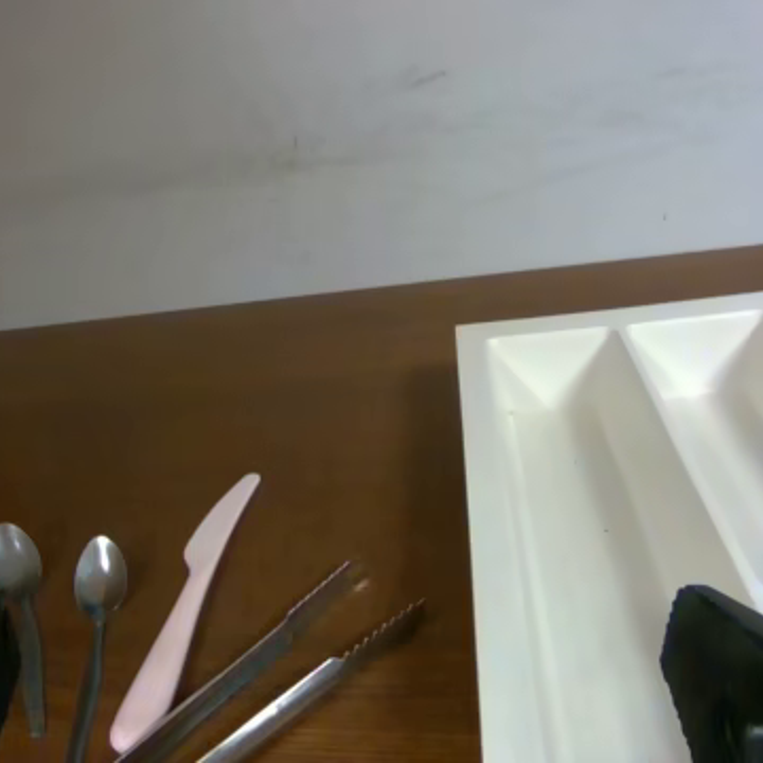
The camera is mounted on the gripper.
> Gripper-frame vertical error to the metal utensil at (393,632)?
15.3 cm down.
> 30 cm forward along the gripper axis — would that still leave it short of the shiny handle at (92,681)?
No.
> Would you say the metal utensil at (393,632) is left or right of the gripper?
Right.
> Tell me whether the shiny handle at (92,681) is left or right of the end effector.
Left.
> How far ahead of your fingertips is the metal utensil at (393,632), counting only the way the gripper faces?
14.7 cm.
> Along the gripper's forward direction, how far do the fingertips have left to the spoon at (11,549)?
21.6 cm.
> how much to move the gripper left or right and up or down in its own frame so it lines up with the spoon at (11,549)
17.7 cm to the left, 16.7 cm down.
